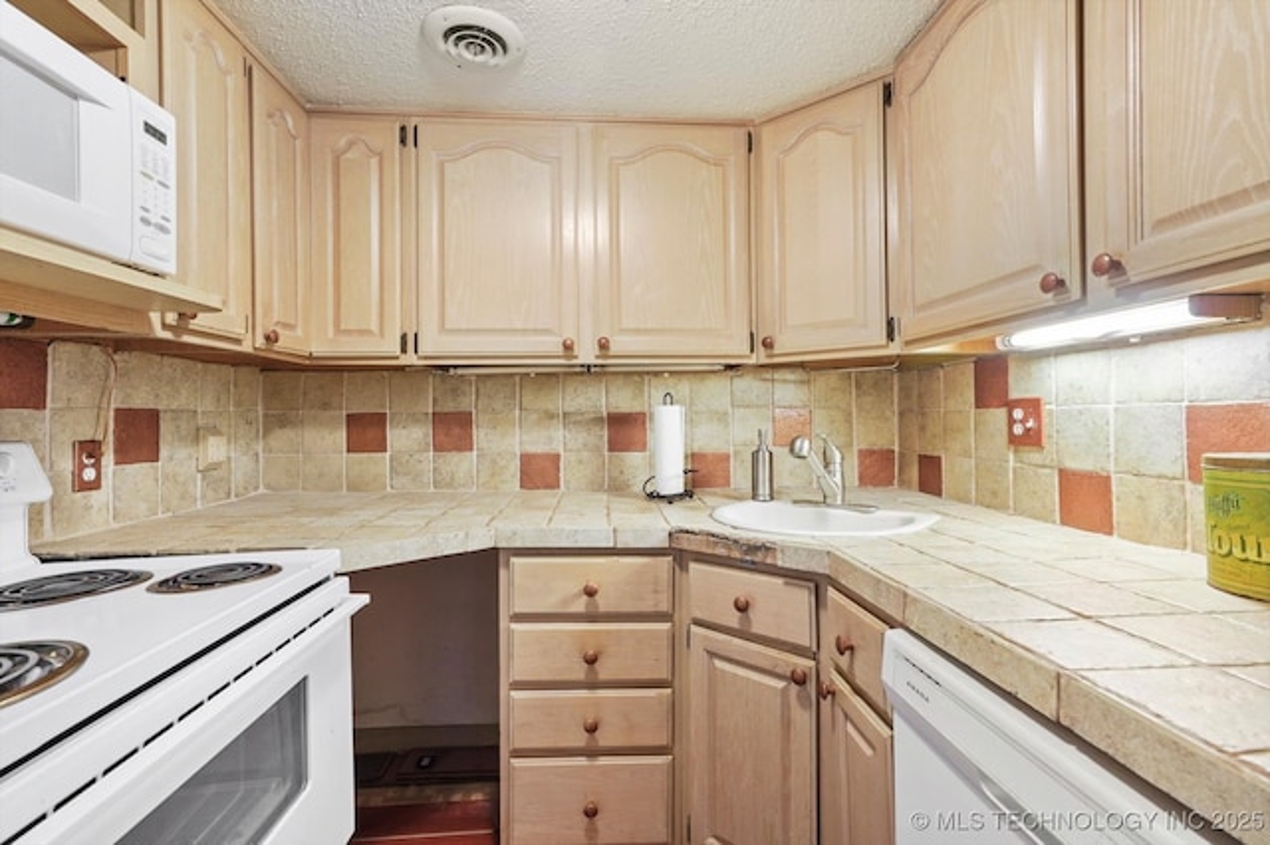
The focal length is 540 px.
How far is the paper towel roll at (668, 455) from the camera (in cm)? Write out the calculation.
Edges: (668, 403), (667, 496)
Real size ≈ 28.0 cm
Apparent size = √((668 − 667)² + (496 − 403)²) = 93 px
Distance from the camera = focal length × real size / apparent size = 540 × 28.0 / 93 = 162.6 cm
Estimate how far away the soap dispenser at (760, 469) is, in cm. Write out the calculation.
Edges: (762, 429), (762, 501)
Real size ≈ 22.2 cm
Apparent size = 501 − 429 = 72 px
Distance from the camera = focal length × real size / apparent size = 540 × 22.2 / 72 = 166.5 cm
